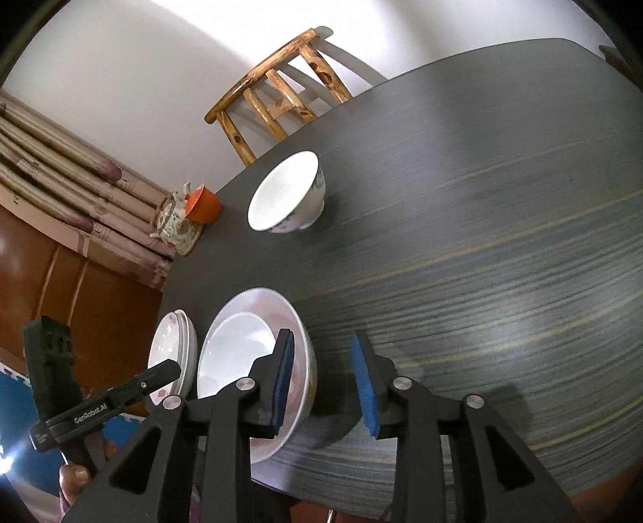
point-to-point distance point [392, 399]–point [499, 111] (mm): 315
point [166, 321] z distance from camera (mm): 393
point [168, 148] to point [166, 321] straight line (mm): 683
